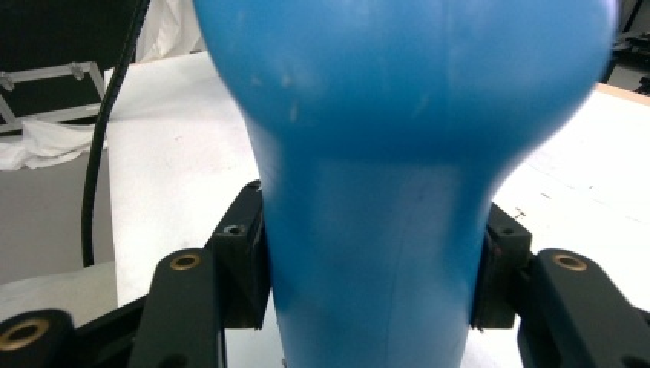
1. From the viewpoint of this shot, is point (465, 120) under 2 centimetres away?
No
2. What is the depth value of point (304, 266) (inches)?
Looks like 2.7 inches.
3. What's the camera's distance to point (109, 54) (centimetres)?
150.2 centimetres.
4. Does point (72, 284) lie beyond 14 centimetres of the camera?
Yes
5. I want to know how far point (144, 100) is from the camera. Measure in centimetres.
Around 40.0 centimetres.
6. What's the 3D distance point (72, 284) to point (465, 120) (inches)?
~16.2 inches
